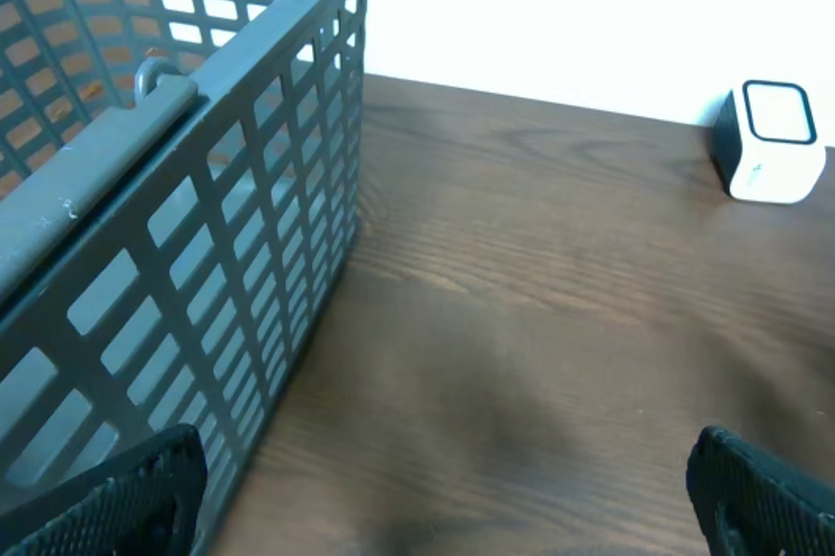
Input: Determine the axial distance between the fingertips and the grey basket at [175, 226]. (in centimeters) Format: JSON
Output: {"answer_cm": 9.0}
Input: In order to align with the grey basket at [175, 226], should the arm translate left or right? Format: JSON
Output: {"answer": "left"}
